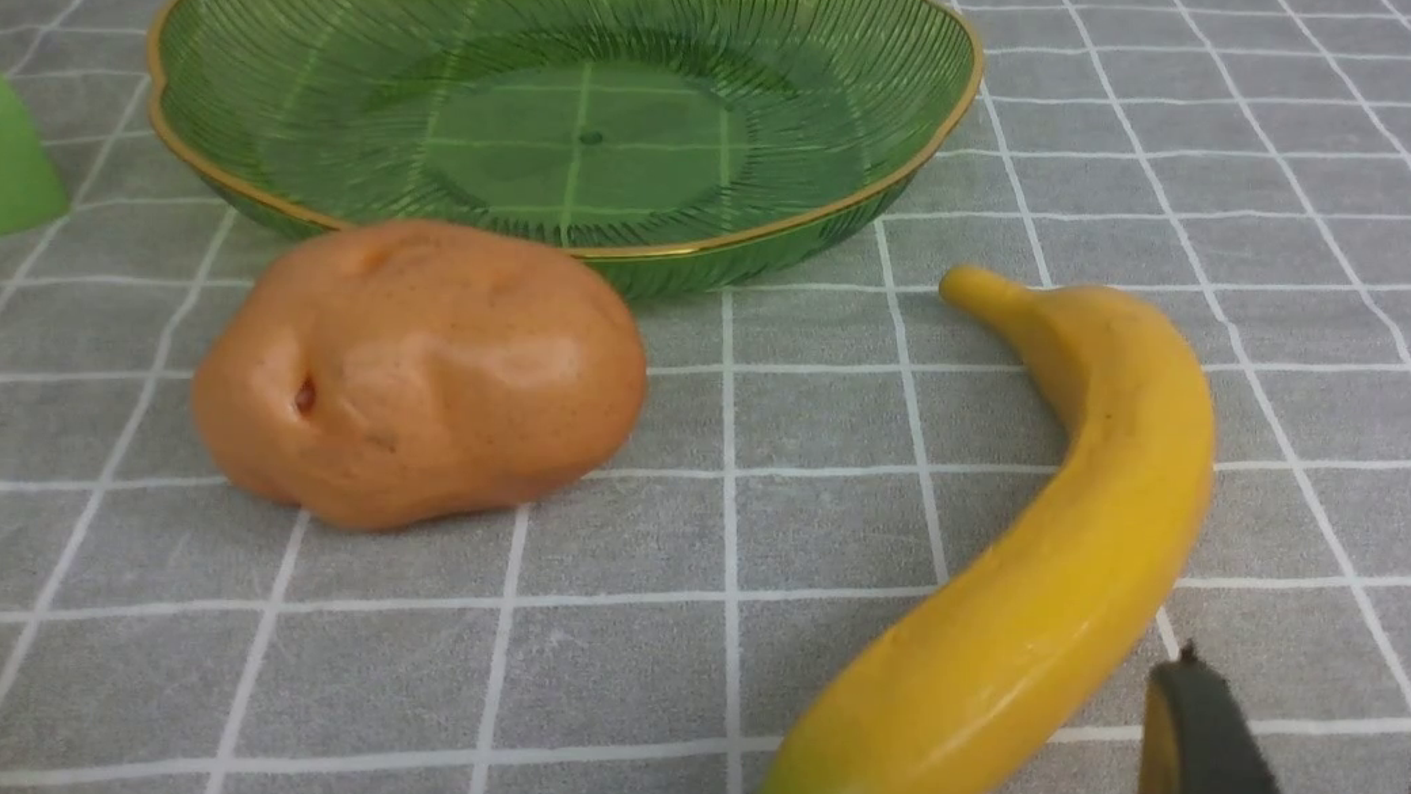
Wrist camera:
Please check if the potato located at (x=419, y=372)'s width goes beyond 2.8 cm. Yes.
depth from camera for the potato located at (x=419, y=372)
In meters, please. 0.246 m.
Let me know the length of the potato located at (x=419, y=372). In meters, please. 0.093 m.
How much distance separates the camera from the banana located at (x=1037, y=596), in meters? 0.226 m.
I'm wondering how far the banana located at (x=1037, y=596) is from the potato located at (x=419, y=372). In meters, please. 0.129 m.
